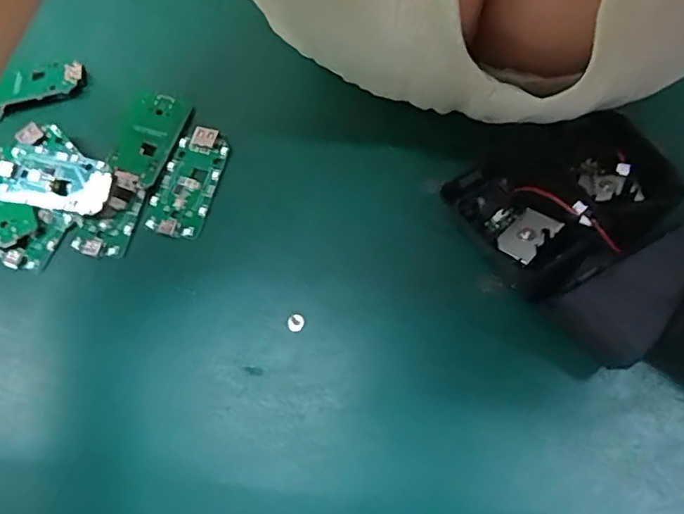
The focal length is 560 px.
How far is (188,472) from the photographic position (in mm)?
318

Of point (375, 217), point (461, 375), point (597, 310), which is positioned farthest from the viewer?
point (375, 217)

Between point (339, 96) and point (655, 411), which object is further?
point (339, 96)

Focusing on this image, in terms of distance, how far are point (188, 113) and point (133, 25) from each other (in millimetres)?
74

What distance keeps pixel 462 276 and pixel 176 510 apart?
7.93 inches

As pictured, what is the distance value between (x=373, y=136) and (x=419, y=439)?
16.7 centimetres

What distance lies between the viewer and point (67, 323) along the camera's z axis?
0.338 meters

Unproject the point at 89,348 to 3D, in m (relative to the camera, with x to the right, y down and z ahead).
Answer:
(-0.154, 0.055, 0.340)

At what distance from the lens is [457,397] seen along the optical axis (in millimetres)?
274

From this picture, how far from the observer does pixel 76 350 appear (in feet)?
1.109

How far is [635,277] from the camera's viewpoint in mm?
224

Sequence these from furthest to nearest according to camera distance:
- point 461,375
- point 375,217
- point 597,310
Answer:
point 375,217 → point 461,375 → point 597,310

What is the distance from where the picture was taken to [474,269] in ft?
0.901

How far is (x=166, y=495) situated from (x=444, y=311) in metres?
0.186

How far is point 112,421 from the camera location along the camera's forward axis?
0.332 meters

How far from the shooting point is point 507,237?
256 millimetres

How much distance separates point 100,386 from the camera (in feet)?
1.107

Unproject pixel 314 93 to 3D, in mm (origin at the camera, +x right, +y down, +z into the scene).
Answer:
(-16, -98, 336)

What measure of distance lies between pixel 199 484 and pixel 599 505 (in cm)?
20.6

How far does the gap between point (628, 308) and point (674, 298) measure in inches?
0.67

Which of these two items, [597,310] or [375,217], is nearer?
[597,310]

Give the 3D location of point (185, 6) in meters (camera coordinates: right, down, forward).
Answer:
(-0.098, -0.157, 0.351)
